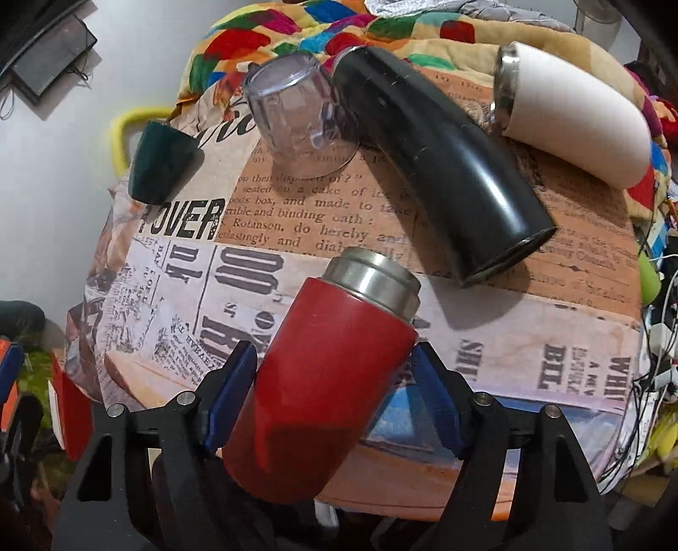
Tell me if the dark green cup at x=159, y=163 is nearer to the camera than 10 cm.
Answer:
no
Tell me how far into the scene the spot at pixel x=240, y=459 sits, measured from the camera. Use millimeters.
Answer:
92 mm
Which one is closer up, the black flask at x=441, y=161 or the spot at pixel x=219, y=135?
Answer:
the black flask at x=441, y=161
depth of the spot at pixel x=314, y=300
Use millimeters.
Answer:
104 mm
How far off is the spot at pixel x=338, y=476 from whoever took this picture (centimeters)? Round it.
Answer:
13 cm
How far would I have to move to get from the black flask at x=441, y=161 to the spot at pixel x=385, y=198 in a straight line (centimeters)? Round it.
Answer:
6 cm
